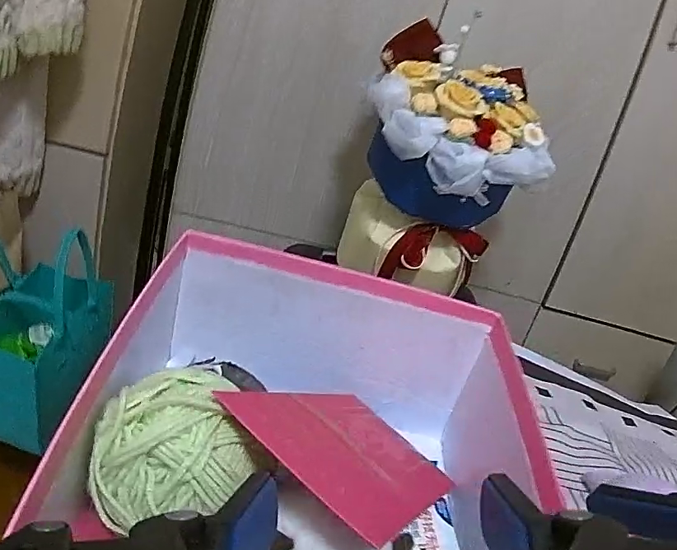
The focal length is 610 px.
<question>am i right that the point at <569, 235> is further from camera than the point at <313, 2>
(Y/N)</question>
<answer>Y</answer>
<question>What's the distance from my viewpoint to the point at <545, 393> (inches)?</question>
<answer>21.3 in</answer>
<question>i need the depth for the point at <620, 15>
Measure in inches.</question>
<answer>35.0 in</answer>
<question>Estimate depth: the point at <233, 9>. Measure in inches.</question>
<answer>35.7 in</answer>
